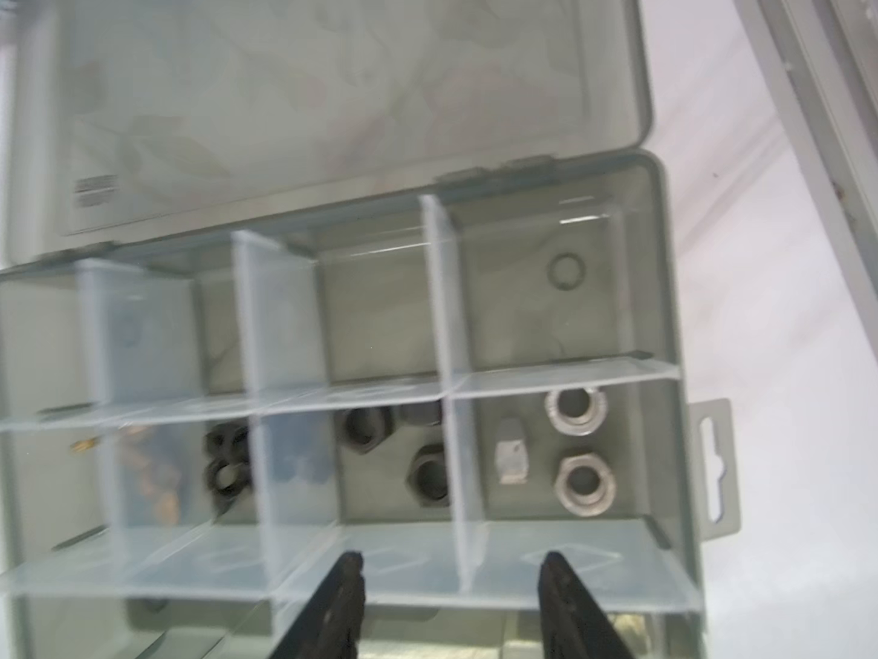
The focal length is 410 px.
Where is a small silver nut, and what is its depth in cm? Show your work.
Pixel: (585, 482)
Edges: (555, 489), (616, 480)
Span in the image = √((616 - 555)² + (489 - 480)²) = 62 px
Physical span ≈ 2.5 cm
Distance = focal length · physical span / span in the image = 410 · 2.5 / 62 = 16.5 cm
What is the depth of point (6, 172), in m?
0.247
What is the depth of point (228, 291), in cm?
21.4
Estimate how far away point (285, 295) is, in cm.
17.9
